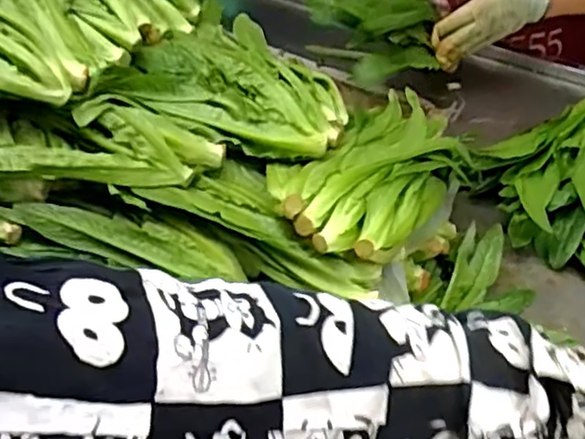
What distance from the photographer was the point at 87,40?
0.586 metres

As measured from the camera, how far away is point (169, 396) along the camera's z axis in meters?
0.257

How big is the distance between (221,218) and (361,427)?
27.8 centimetres

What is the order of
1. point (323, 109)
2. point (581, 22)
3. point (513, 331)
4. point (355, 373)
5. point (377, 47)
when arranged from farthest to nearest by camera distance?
1. point (581, 22)
2. point (377, 47)
3. point (323, 109)
4. point (513, 331)
5. point (355, 373)

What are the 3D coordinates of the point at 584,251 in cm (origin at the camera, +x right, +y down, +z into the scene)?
(31.3, 3.4, 68.5)

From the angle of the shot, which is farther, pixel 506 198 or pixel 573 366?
pixel 506 198

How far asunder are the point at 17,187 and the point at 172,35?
8.94 inches

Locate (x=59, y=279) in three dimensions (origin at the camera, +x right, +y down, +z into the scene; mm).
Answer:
(-84, 23, 262)

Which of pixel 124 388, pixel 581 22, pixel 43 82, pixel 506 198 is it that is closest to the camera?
pixel 124 388

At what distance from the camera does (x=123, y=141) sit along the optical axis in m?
0.551

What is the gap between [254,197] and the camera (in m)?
0.571

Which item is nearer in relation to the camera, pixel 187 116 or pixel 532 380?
pixel 532 380

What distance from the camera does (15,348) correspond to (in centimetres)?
23.2

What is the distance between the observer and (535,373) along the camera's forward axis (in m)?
0.307

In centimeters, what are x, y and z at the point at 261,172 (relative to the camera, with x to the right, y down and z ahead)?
(-2.5, -4.0, 58.7)

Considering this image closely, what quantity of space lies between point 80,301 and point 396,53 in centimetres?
65.7

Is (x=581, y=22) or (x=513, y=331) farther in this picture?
(x=581, y=22)

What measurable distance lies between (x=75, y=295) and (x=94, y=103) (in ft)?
1.060

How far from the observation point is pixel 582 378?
0.318 m

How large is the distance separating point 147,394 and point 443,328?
0.491 feet

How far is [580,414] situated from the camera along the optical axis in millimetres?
311

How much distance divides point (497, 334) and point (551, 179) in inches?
17.20

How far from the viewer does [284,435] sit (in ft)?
0.913
